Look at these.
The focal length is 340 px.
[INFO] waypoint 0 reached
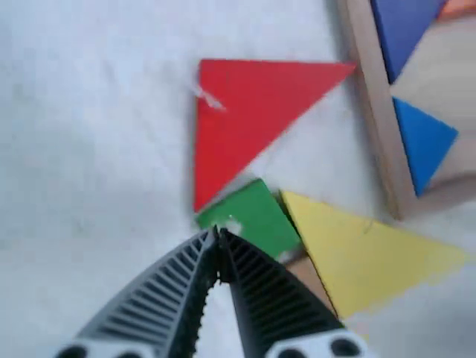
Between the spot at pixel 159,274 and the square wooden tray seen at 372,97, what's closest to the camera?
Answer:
the spot at pixel 159,274
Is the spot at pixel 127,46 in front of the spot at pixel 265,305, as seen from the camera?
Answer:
no
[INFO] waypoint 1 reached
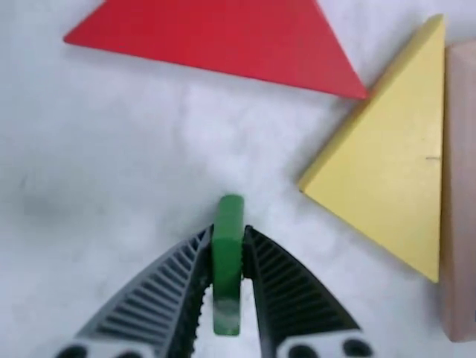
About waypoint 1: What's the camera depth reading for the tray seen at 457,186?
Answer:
11.6 cm
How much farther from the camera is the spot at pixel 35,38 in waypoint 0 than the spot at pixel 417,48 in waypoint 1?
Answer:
5.1 cm
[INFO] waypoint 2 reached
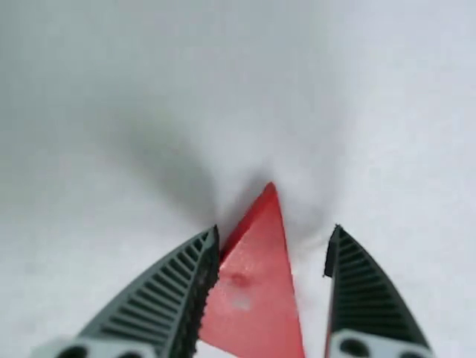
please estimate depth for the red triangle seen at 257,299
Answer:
13.5 cm
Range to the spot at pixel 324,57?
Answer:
11.3 cm
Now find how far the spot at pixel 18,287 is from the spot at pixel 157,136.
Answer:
8.6 cm
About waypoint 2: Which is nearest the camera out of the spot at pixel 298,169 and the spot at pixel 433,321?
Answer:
the spot at pixel 298,169
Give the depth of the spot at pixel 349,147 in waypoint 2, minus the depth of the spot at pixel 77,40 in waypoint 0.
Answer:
-2.4 cm
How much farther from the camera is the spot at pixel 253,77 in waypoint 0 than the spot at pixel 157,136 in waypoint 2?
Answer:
2.4 cm
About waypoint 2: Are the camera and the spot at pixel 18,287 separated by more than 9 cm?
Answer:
yes
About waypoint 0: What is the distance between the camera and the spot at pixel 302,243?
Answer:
15.5 cm
